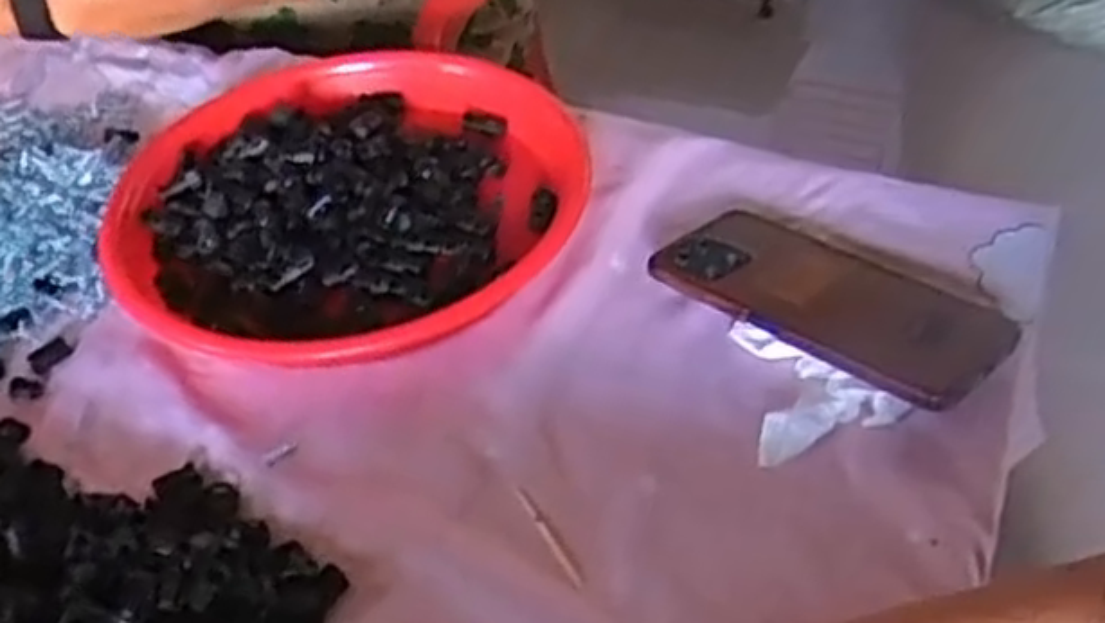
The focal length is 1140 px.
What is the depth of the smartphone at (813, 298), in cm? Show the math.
Opposite edges: (663, 246), (989, 375)
Physical span parallel to the image plane ≈ 16.6 cm
Span in pixels = √((989 − 663)² + (375 − 246)²) = 351 px
Depth = focal length × physical span ÷ span in pixels = 1140 × 16.6 ÷ 351 = 53.9 cm
